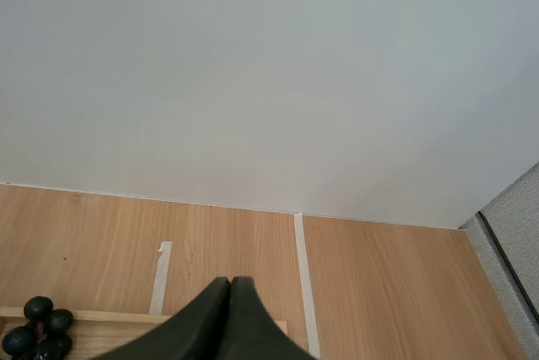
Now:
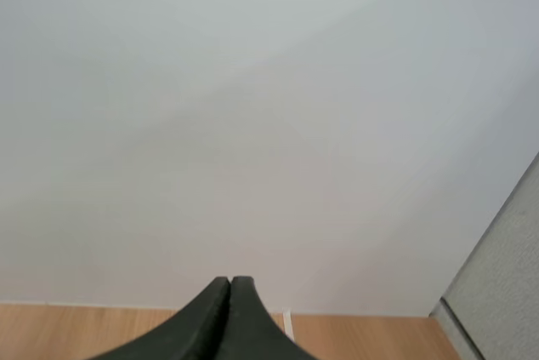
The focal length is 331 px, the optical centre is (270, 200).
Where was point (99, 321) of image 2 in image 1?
[73, 208]
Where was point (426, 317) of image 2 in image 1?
[455, 229]
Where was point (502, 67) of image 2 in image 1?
out of view
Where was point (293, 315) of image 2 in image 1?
[305, 216]
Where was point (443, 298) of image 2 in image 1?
[480, 212]
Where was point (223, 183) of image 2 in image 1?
[227, 27]
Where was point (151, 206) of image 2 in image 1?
[123, 57]
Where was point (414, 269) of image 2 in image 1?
[461, 175]
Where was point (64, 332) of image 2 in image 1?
[31, 218]
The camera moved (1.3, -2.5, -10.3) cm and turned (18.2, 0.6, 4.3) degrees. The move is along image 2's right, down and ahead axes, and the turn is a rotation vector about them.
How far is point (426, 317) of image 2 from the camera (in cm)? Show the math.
Same point in image 1: (455, 229)
Lens distortion: small
With the camera's turn undone = (455, 229) rotated by (-18.2, -0.6, -4.3) degrees = (470, 326)
Disparity in x = 470 − 426 = 44 px
Pixels from centre = 470 − 270 = 200 px
Depth = (focal length × move right − pixels from centre × move ahead) ÷ disparity = (331 × 1.3 − 200 × (-10.3)) ÷ 44 = (430.3 − (-2060)) ÷ 44 = 2490.3 ÷ 44 = 56.6 cm
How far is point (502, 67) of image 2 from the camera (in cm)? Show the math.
Same point in image 1: out of view, so can't triangulate
Depth ≈ 34.0 cm
